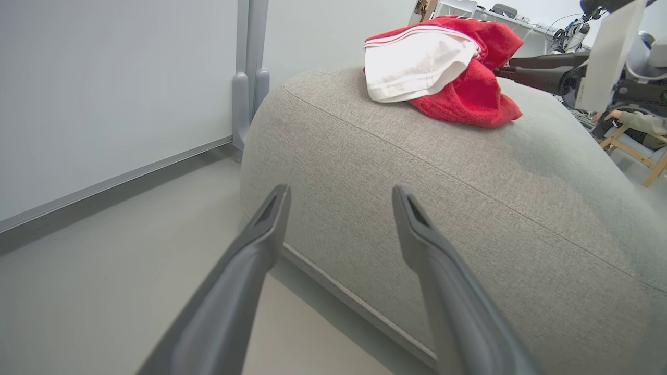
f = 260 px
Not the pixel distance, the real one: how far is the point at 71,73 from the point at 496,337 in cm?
approx. 51.1 cm
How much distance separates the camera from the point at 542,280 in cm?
approx. 22.6 cm
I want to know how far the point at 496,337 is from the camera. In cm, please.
approx. 5.3 cm
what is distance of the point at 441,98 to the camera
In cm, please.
approx. 28.8 cm
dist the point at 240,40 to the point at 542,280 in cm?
approx. 62.9 cm
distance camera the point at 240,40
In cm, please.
approx. 53.3 cm
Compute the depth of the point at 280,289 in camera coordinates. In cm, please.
approx. 45.0 cm
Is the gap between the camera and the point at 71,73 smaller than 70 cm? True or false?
true
